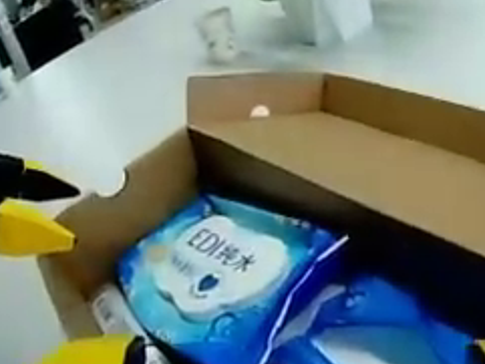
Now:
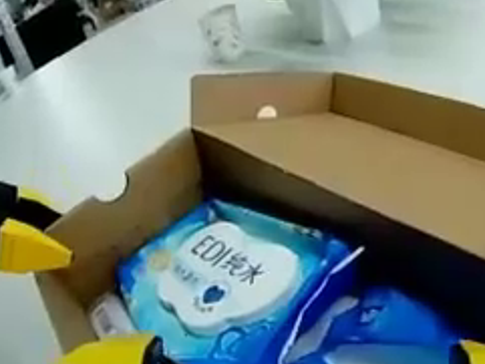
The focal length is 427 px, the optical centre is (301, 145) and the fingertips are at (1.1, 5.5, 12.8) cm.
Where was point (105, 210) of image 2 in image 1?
[104, 205]
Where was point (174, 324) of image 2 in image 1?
[171, 311]
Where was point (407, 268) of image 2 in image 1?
[389, 256]
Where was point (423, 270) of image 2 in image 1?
[404, 258]
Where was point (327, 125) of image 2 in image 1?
[317, 124]
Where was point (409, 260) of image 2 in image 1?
[391, 249]
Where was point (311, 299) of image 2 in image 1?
[298, 285]
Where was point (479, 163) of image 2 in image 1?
[463, 160]
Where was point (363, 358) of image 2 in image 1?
[348, 341]
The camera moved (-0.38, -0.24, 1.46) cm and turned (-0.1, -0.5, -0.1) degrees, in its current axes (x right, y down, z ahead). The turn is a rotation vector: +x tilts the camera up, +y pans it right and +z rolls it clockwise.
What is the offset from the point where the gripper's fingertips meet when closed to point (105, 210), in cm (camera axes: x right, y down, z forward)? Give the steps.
In image 1: (104, 205)
Lens distortion: too large to triangulate
Estimated depth ≈ 27.6 cm
Right of the camera ≈ -13.8 cm
Down from the camera ≈ 4.6 cm
From the fingertips = (right, down, depth) - fingertips = (-13.8, 4.6, 27.6) - (1.1, 5.5, 12.8) = (-14.9, -0.9, 14.8) cm
Between the fingers? no
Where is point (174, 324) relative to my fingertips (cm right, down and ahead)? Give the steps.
In image 1: (171, 311)
Lens distortion: too large to triangulate
Estimated depth ≈ 22.2 cm
Right of the camera ≈ -7.3 cm
Down from the camera ≈ 10.3 cm
From the fingertips = (right, down, depth) - fingertips = (-7.3, 10.3, 22.2) - (1.1, 5.5, 12.8) = (-8.4, 4.8, 9.4) cm
Between the fingers? no
